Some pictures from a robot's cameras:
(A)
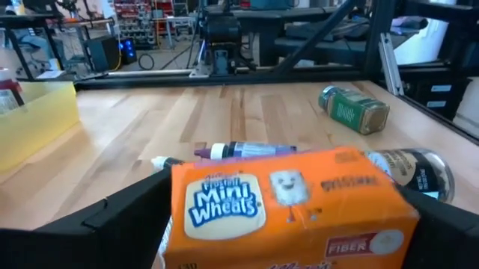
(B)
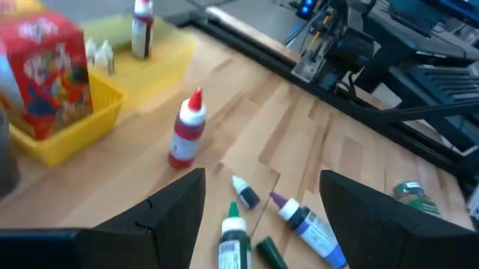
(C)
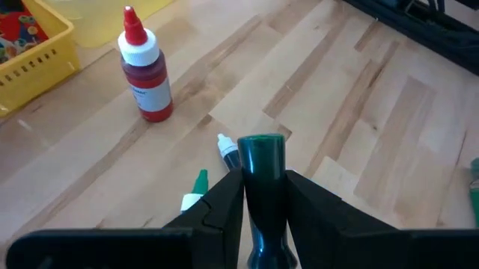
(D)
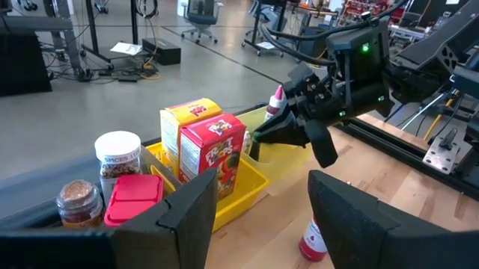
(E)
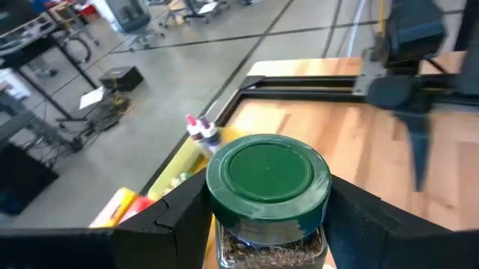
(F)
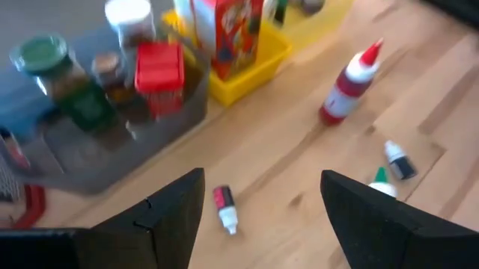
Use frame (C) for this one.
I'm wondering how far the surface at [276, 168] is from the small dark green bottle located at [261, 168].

0.6 centimeters

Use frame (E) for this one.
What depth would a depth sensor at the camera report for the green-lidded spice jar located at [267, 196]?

8.1 centimeters

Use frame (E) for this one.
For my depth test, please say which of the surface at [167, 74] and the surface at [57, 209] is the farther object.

The surface at [167, 74]

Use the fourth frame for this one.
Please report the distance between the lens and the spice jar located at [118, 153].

24.2 centimeters

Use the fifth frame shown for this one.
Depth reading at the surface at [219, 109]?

219.4 centimeters

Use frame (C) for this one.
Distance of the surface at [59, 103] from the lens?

24.8 centimeters

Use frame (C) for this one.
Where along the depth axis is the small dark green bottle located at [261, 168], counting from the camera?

9.4 centimeters

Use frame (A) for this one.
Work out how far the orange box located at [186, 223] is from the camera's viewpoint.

6.5 centimeters

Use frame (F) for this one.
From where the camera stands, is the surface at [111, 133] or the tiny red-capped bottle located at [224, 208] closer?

The tiny red-capped bottle located at [224, 208]

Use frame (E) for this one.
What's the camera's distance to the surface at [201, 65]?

294.4 centimeters

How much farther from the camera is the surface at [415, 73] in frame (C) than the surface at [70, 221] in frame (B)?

11.2 centimeters

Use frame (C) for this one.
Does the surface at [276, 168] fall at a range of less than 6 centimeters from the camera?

No

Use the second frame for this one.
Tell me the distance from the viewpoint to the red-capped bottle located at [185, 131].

27.1 centimeters

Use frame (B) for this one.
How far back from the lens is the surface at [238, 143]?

38.6 centimeters

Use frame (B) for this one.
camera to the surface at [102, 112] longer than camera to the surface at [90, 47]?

No

